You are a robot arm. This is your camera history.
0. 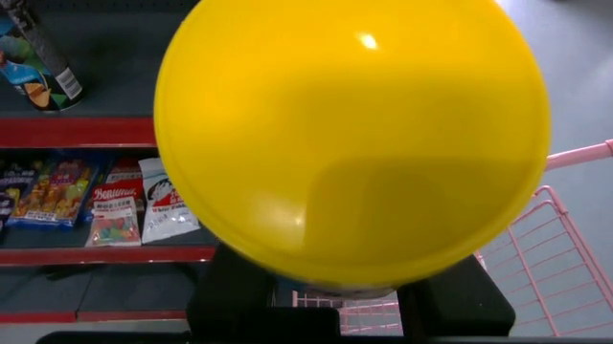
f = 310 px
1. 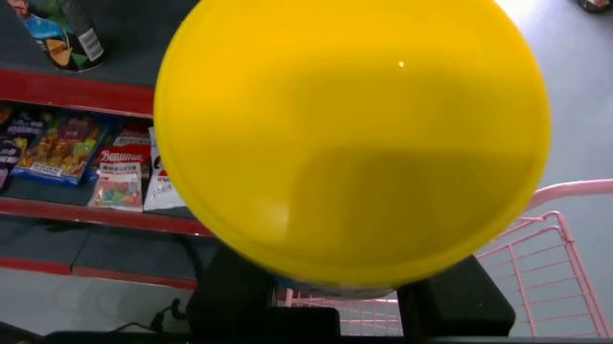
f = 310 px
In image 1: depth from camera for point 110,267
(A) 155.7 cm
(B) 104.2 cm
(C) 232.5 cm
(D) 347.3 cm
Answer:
(B) 104.2 cm
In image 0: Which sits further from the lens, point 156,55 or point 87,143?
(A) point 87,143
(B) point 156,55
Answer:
(B) point 156,55
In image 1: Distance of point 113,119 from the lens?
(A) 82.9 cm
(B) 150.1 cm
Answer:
(A) 82.9 cm
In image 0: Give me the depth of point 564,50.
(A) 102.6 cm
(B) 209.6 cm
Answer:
(B) 209.6 cm
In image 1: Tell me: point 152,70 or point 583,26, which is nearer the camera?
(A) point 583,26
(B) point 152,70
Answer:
(B) point 152,70
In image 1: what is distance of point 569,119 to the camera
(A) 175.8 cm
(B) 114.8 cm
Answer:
(A) 175.8 cm
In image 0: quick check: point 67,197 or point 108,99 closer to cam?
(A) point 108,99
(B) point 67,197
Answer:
(A) point 108,99
